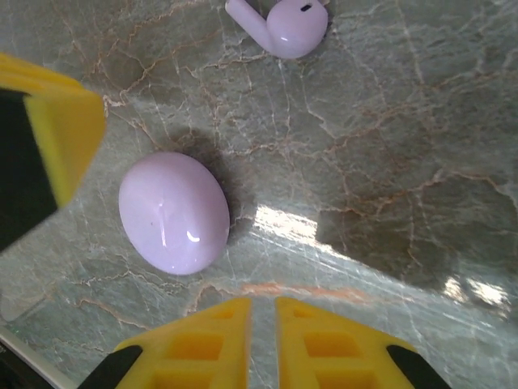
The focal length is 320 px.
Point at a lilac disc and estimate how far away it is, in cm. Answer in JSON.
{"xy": [173, 208], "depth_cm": 11.3}
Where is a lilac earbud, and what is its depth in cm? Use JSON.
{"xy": [294, 27], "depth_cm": 8.2}
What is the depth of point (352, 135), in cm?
9.4
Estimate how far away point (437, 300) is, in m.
0.096
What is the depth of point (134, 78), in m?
0.129
